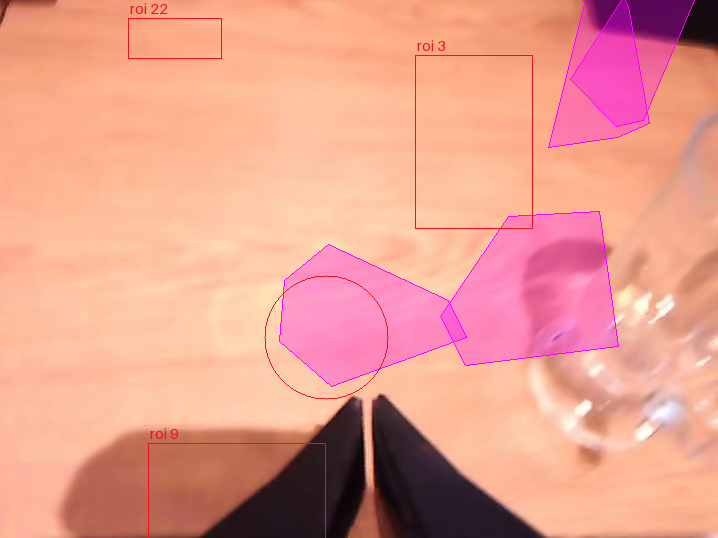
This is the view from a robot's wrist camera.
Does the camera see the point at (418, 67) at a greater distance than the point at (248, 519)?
Yes
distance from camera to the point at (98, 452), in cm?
19.9
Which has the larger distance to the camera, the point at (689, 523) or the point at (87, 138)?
point at (87, 138)
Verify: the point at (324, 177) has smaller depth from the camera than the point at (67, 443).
No
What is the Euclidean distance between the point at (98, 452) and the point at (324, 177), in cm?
14.5
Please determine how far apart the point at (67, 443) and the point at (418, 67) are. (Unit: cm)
24.4
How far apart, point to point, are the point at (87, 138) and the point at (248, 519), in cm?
23.2
